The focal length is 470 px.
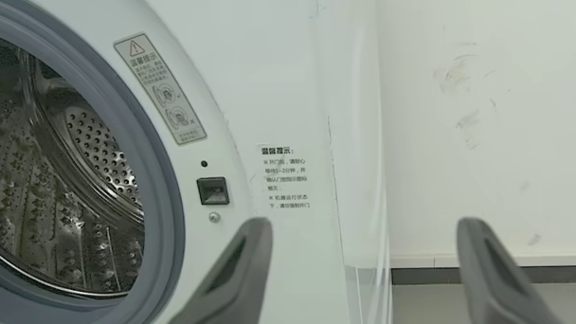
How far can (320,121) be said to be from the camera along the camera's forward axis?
1.036 ft

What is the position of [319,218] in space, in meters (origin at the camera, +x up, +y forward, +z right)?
(-0.041, 0.339, 0.023)

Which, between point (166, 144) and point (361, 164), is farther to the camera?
point (361, 164)

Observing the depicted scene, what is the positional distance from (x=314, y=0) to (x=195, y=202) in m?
0.181

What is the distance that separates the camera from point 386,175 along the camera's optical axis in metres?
0.970

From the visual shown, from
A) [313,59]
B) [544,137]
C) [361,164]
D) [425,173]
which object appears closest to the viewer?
[313,59]

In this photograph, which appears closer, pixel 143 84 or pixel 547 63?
pixel 143 84

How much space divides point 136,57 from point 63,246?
21.05 inches

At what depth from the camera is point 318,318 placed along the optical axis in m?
0.369

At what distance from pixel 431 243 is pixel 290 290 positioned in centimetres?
69.9

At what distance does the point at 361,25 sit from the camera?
52.9cm

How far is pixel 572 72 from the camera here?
2.630 ft

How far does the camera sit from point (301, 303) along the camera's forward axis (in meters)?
0.368

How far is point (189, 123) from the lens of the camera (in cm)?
36.1

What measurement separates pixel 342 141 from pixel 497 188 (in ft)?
2.199

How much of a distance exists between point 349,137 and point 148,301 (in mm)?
230

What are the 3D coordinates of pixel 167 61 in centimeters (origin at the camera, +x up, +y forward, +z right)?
(6.9, 34.8, -8.3)

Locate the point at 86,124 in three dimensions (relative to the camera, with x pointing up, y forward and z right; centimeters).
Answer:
(5.9, 82.9, -32.7)

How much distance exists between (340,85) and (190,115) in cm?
11.2

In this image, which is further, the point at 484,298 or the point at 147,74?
the point at 147,74

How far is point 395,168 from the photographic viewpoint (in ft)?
3.142

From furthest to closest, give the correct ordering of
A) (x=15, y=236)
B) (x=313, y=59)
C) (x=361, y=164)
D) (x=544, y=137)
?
(x=544, y=137) → (x=15, y=236) → (x=361, y=164) → (x=313, y=59)

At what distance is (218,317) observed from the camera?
0.082m
